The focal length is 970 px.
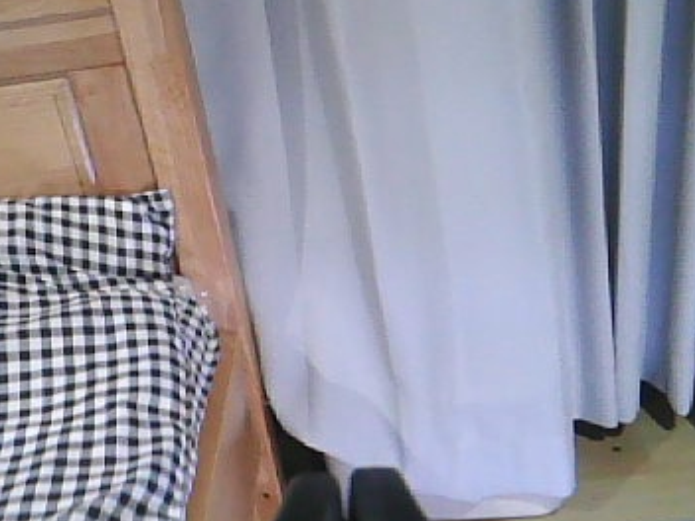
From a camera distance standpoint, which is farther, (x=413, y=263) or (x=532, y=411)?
(x=532, y=411)

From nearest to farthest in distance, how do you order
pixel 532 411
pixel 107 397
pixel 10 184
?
pixel 107 397, pixel 10 184, pixel 532 411

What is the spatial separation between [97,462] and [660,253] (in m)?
0.91

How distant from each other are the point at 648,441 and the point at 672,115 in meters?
0.52

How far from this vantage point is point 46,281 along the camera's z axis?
1.05 metres

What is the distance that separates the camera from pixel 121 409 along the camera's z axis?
0.87 m

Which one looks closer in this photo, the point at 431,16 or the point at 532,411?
the point at 431,16

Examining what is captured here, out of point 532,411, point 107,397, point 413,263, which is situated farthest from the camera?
point 532,411

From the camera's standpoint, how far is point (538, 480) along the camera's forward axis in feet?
4.43

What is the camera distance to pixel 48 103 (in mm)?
1079

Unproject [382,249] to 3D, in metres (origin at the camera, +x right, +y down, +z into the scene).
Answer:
(0.042, -0.013, 1.191)

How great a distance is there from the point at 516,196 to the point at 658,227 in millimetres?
300

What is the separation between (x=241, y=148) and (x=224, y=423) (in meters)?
0.35

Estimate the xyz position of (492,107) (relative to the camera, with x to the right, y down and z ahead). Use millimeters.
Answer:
(173, -182, 1175)

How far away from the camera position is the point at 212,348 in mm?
1083

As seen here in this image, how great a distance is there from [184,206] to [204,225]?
3.3 centimetres

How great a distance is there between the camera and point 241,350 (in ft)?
3.93

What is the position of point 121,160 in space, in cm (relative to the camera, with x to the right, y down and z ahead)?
(-25.6, -11.3, 111.1)

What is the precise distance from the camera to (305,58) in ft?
3.83

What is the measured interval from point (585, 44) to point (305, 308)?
0.48m

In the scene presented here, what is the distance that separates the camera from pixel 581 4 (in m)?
1.21

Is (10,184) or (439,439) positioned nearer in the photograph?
(10,184)

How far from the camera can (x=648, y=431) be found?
1.55m
